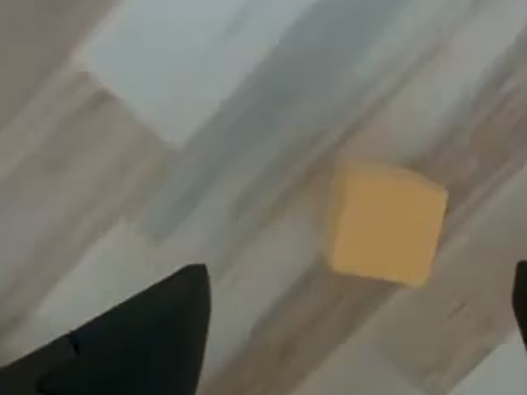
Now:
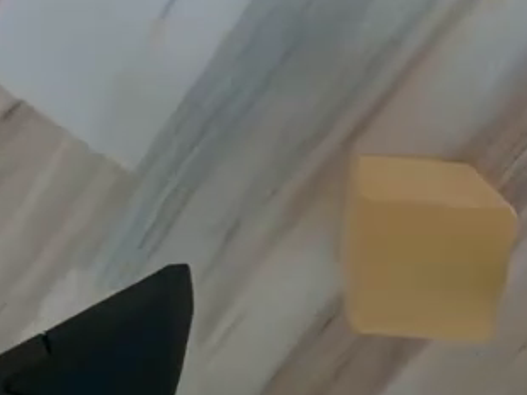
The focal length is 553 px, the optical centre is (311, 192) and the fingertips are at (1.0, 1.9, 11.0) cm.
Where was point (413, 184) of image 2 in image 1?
[380, 174]
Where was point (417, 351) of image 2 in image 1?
[373, 312]
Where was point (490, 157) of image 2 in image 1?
[435, 167]
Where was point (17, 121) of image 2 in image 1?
[99, 106]
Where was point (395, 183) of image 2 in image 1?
[367, 172]
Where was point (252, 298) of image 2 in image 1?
[253, 257]
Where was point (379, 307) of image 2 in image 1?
[351, 253]
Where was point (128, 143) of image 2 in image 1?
[176, 131]
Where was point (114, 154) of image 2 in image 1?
[166, 137]
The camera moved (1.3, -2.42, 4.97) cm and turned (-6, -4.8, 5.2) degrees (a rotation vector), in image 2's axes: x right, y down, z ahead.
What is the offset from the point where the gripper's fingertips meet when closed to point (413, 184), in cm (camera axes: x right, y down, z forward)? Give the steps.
In image 1: (380, 174)
Lens distortion: small
Corrected for the turn = (380, 174) rotated by (6, 4.8, -5.2) degrees = (424, 106)
Shift in y = 106 - 184 = -78 px
Pixels from centre = 106 - 192 = -86 px
Depth = (focal length · move down - pixels from centre · move ahead) / shift = (553 · (-2.42) - (-86) · 4.97) / (-78) = (-1338.26 - (-427.42)) / (-78) = -910.84 / (-78) = 11.7 cm
Right of the camera = (x - centre x) · depth / focal length = (413 - 311) · 11.7 / 553 = 2.2 cm
Down from the camera = (y - centre y) · depth / focal length = (184 - 192) · 11.7 / 553 = -0.2 cm
Offset = (right, down, depth) - fingertips = (2.2, -0.2, 11.7) - (1.0, 1.9, 11.0) = (1.2, -2.1, 0.7) cm
Is that point where the fingertips would close? maybe
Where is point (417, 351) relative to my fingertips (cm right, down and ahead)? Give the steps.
In image 1: (373, 312)
Lens distortion: small
Corrected for the turn = (373, 312) rotated by (6, 4.8, -5.2) degrees = (427, 246)
Shift in y = 246 - 351 = -105 px
Pixels from centre = 246 - 192 = 54 px
Depth = (focal length · move down - pixels from centre · move ahead) / shift = (553 · (-2.42) - 54 · 4.97) / (-105) = (-1338.26 - 268.38) / (-105) = -1606.64 / (-105) = 15.3 cm
Right of the camera = (x - centre x) · depth / focal length = (417 - 311) · 15.3 / 553 = 2.9 cm
Down from the camera = (y - centre y) · depth / focal length = (351 - 192) · 15.3 / 553 = 4.4 cm
Offset = (right, down, depth) - fingertips = (2.9, 4.4, 15.3) - (1.0, 1.9, 11.0) = (1.9, 2.5, 4.3) cm
Is that point where the fingertips would close? no
